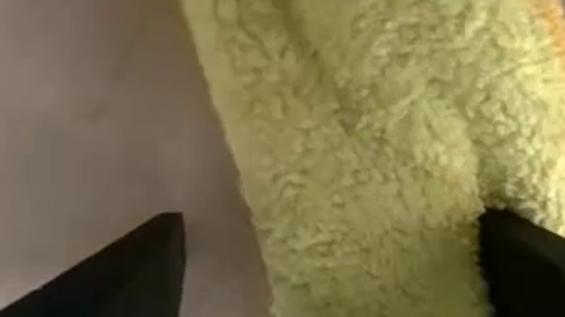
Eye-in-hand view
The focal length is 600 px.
Seen from the camera, the surface at (304,52) lies at a depth of 10 cm.
The estimated depth of the surface at (169,164) from the camera is 10 cm.
The camera is separated from the surface at (502,256) by 10 cm.
In this image, the depth of the surface at (117,195) is roughly 10 cm.
